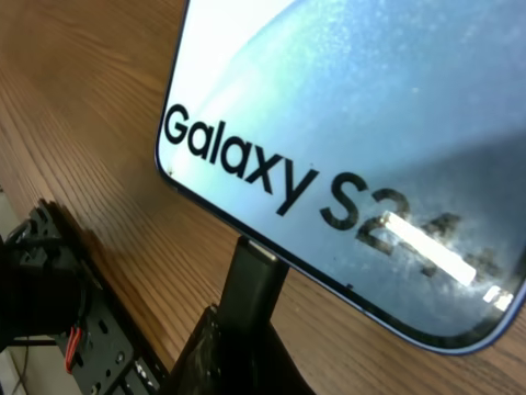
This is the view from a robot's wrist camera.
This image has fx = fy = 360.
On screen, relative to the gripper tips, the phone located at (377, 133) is higher.
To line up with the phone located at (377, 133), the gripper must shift right.
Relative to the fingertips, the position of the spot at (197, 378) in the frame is lower.
